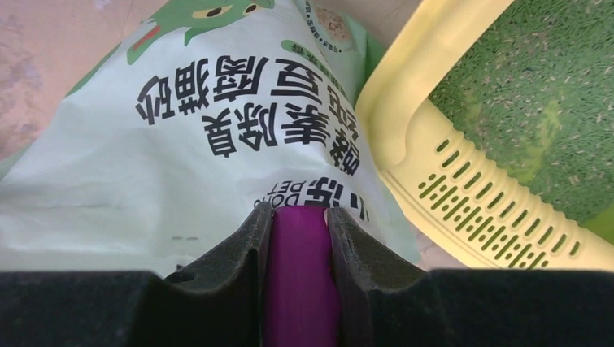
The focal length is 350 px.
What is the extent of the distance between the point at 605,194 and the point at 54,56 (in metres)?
0.588

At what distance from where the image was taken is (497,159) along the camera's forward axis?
0.338 m

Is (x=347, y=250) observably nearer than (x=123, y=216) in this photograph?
Yes

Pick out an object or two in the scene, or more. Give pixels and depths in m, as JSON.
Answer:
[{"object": "magenta scoop", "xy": [300, 281], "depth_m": 0.104}]

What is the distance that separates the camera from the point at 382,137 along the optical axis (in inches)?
9.94

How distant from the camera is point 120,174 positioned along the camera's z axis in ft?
0.606

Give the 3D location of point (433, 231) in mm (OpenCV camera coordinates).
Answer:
(102, 47, 286)

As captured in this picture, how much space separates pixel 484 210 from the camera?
27.0 cm

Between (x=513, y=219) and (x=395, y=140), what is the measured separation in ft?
0.375

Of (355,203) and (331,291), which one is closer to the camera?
(331,291)

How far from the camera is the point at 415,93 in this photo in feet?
0.762

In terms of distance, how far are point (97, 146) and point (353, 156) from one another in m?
0.141

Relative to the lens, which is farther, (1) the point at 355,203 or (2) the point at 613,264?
(2) the point at 613,264

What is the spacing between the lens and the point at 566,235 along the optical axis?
27.0cm

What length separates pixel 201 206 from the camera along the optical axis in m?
0.172

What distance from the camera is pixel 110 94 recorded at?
0.205 m

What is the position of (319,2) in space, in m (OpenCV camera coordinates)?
(0.011, -0.155, 0.318)

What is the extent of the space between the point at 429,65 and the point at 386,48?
0.113 m
